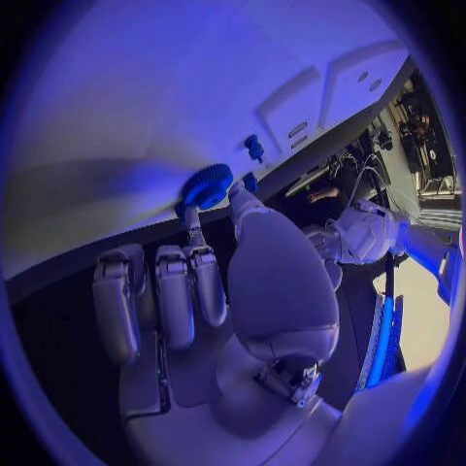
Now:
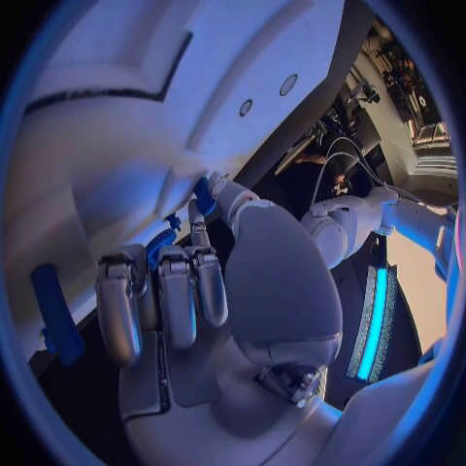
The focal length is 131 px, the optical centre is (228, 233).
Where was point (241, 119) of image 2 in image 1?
[354, 86]
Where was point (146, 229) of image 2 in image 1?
[240, 127]
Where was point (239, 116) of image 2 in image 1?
[357, 81]
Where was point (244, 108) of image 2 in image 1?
[361, 78]
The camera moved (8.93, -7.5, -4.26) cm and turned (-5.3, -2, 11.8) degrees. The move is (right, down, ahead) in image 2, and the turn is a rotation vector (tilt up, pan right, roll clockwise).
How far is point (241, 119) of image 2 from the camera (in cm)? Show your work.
Same point in image 1: (354, 86)
Lens distortion: too large to triangulate
Depth ≈ 8.6 cm
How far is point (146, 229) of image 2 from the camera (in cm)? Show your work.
Same point in image 1: (240, 127)
Lens distortion: too large to triangulate
Depth ≈ 12.9 cm
